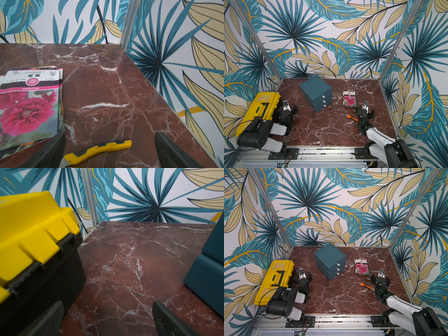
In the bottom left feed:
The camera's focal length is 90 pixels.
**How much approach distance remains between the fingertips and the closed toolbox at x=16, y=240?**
0.6 in

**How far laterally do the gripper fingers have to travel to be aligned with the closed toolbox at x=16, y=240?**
left: 3.1 in

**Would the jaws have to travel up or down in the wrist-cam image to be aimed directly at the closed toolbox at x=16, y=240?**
up

